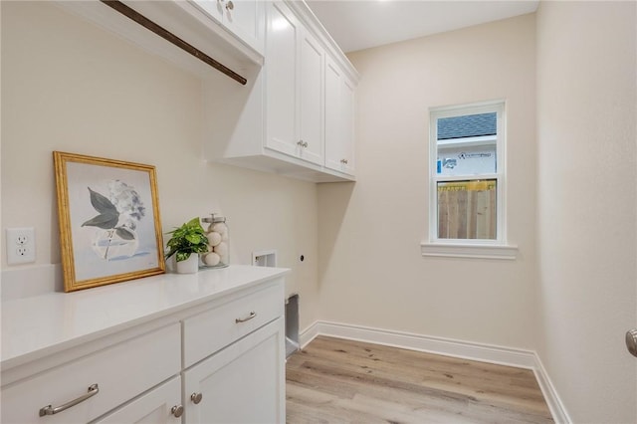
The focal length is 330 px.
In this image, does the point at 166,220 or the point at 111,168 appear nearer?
the point at 111,168

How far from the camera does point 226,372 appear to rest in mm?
1203

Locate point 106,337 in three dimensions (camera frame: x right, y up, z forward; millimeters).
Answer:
(-511, -303, 792)

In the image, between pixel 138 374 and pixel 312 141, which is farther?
pixel 312 141

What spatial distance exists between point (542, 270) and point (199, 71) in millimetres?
2471

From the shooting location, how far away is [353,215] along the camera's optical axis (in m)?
3.04

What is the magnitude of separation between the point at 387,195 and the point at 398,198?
0.33ft

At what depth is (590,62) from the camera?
1.40m

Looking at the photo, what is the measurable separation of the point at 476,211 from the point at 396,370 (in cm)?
141

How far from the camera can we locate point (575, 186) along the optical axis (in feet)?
5.20

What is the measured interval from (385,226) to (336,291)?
78 centimetres

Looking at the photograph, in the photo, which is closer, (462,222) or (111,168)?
(111,168)

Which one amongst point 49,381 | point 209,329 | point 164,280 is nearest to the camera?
point 49,381

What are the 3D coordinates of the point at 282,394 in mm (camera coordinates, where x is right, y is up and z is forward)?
(-171, -859, 1549)

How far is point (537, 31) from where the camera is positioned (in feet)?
7.89

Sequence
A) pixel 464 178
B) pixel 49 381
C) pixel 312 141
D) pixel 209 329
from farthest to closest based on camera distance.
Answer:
pixel 464 178 > pixel 312 141 > pixel 209 329 > pixel 49 381

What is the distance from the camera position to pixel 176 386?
988mm

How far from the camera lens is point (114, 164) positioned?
1309 millimetres

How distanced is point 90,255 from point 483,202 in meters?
2.66

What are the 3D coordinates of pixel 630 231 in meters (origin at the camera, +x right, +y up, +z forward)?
(1.01, -0.06, 1.07)

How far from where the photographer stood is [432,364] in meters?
2.53

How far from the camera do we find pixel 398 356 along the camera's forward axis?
2.66 metres

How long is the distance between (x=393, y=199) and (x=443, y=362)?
136cm
